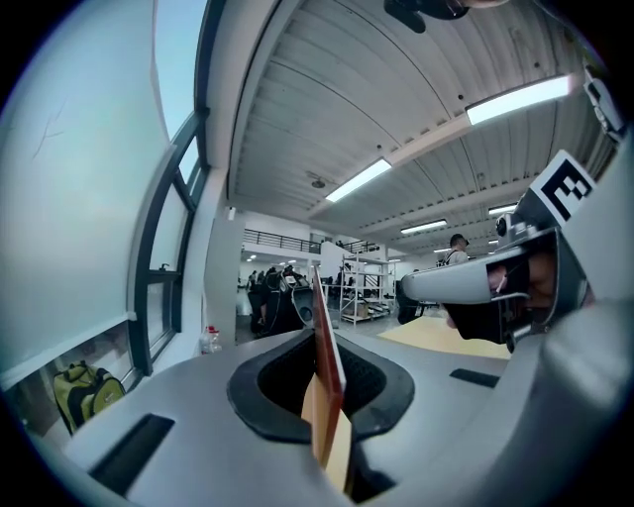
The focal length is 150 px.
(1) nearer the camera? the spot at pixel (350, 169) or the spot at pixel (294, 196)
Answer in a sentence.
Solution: Comparing how far the spot at pixel (350, 169) and the spot at pixel (294, 196) are from the camera, the nearer is the spot at pixel (350, 169).
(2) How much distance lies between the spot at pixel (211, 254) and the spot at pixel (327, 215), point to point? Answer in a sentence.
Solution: The Euclidean distance from the spot at pixel (211, 254) to the spot at pixel (327, 215) measures 2.91m.
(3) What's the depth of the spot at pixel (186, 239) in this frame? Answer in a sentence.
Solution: The distance between the lens and the spot at pixel (186, 239) is 1.44m.
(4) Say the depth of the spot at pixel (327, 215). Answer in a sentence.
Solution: The distance from the camera to the spot at pixel (327, 215) comes out to 3.81m.
